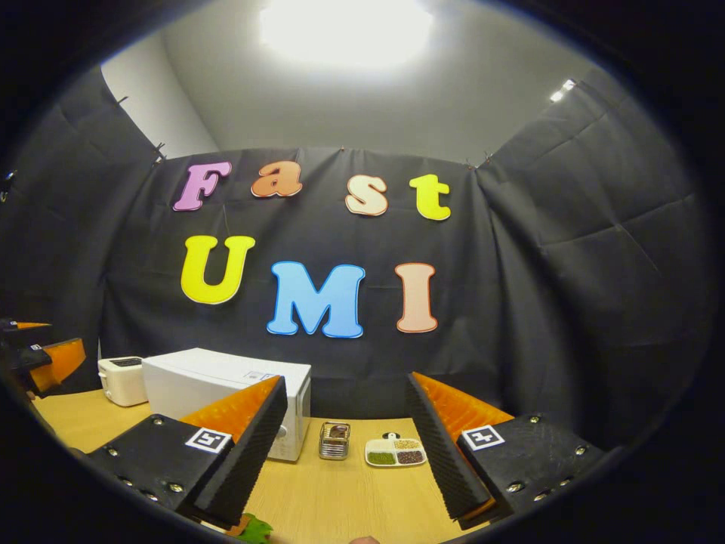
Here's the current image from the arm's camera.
Q1. How distant is pixel (x=177, y=214) from pixel (x=382, y=391), in meters? Roughly is fine. Answer in JSON.
A1. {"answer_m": 1.23}

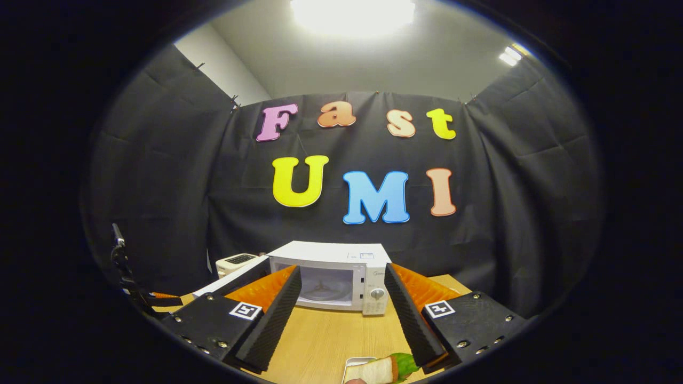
Q2. How distant is pixel (x=301, y=261) from pixel (x=417, y=166), in meters? Roughly is fine. Answer in JSON.
A2. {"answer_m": 0.80}

